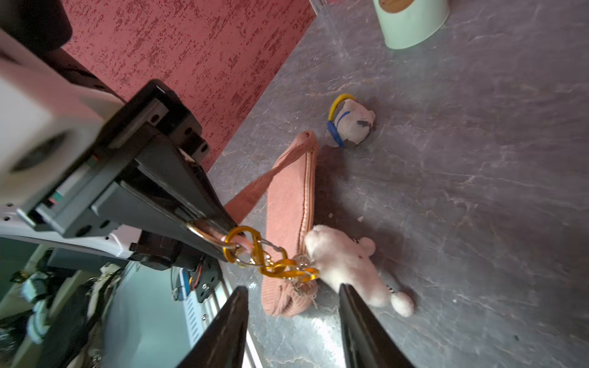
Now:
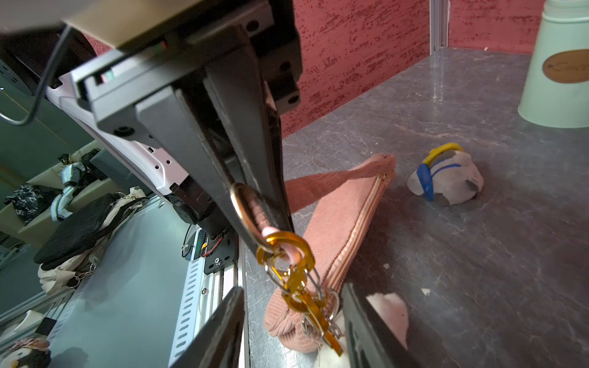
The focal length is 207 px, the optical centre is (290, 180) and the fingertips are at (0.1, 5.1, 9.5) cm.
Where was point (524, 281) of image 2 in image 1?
[415, 176]
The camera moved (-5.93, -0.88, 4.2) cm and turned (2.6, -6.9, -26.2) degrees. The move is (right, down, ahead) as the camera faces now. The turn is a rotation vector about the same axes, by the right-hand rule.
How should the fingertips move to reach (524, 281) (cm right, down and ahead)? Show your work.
Match in image 1: (415, 176)
Lens distortion: small
Corrected for the turn = (415, 176) rotated by (-2.6, 6.9, 26.2) degrees = (437, 252)
Shift in x = 437 - 524 = -87 px
Pixels from centre = 437 - 290 = 147 px
Depth = (focal length * move right - pixels from centre * move ahead) / shift = (207 * (-5.93) - 147 * 4.2) / (-87) = (-1227.51 - 617.4) / (-87) = -1844.91 / (-87) = 21.2 cm
Right of the camera ~ 24.0 cm
Down from the camera ~ 9.8 cm
Offset = (right, down, depth) - fingertips = (24.0, 9.8, 21.2) - (0.1, 5.1, 9.5) = (23.9, 4.7, 11.7) cm
Would closing now pinch that exact spot? no
